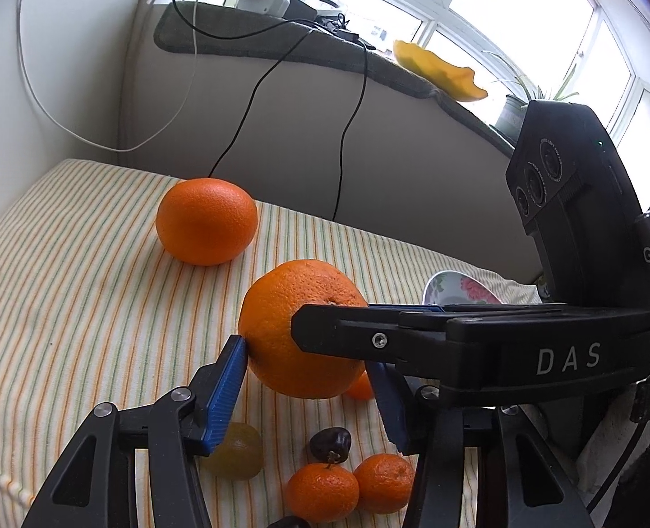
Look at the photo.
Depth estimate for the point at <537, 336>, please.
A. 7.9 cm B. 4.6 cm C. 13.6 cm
B.
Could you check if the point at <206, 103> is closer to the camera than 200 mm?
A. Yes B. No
B.
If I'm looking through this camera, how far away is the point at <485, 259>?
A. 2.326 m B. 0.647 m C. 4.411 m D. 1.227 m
B.
